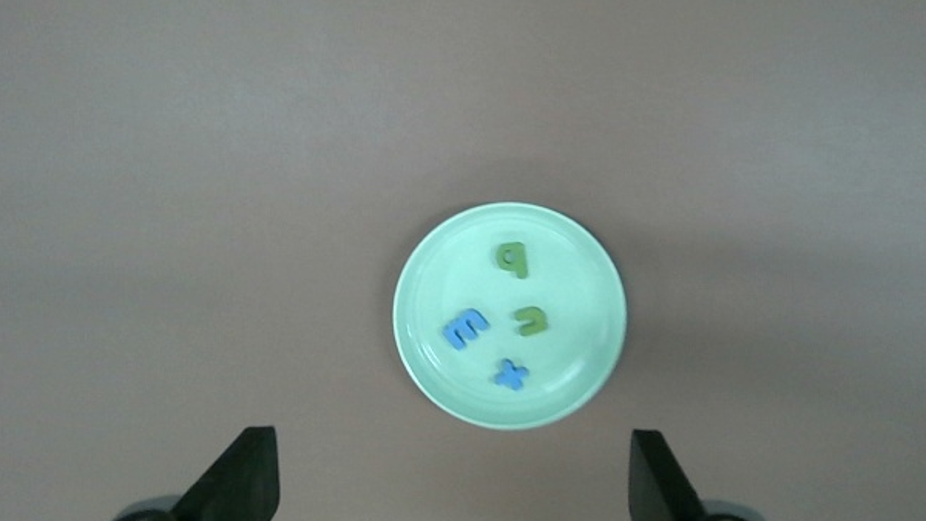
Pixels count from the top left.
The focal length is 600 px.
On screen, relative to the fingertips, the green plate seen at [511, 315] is higher.
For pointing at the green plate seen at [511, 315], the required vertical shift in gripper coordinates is down.
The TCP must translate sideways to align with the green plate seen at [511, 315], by 28 mm right.
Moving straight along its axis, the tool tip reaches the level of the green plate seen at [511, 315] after 371 mm.
